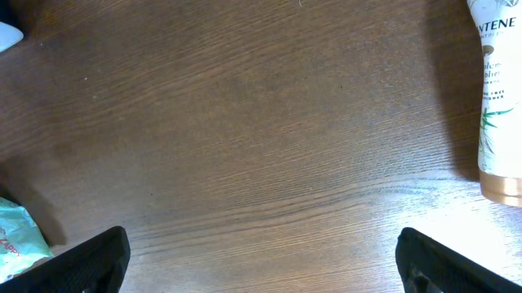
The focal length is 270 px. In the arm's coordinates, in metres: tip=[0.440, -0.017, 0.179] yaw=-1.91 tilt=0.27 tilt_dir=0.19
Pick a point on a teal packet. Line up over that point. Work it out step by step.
Teal packet: pixel (24, 247)
Where the gripper would land: (284, 146)
Gap right in the image: about -0.311 m
Gap up in the image: about -0.134 m
Image right, in the arm's axes = (cos(yaw), sin(yaw)) = (cos(-1.91), sin(-1.91)) = (-0.333, -0.943)
Image up, in the arm's axes = (-sin(yaw), cos(yaw)) = (0.943, -0.333)
Move = gap right * image right + gap up * image up = -0.311 * (-0.333, -0.943) + (-0.134) * (0.943, -0.333) = (-0.023, 0.338) m
Target = tip + move = (0.440, -0.017) + (-0.023, 0.338) = (0.417, 0.321) m
Distance to move = sqrt((-0.023)^2 + 0.338^2) = 0.339 m
Lined up to begin with (within 0.02 m)? 0.339 >= 0.02, so no
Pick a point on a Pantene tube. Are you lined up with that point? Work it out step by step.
Pantene tube: pixel (497, 13)
Where the gripper would land: (284, 146)
Gap right in the image: about 0.151 m
Gap up in the image: about 0.110 m
Image right, in the arm's axes = (cos(yaw), sin(yaw)) = (cos(-1.91), sin(-1.91)) = (-0.333, -0.943)
Image up, in the arm's axes = (-sin(yaw), cos(yaw)) = (0.943, -0.333)
Move = gap right * image right + gap up * image up = 0.151 * (-0.333, -0.943) + 0.110 * (0.943, -0.333) = (0.053, -0.179) m
Target = tip + move = (0.440, -0.017) + (0.053, -0.179) = (0.493, -0.196) m
Distance to move = sqrt(0.053^2 + (-0.179)^2) = 0.187 m
Lined up (within 0.02 m)? 0.187 >= 0.02, so no
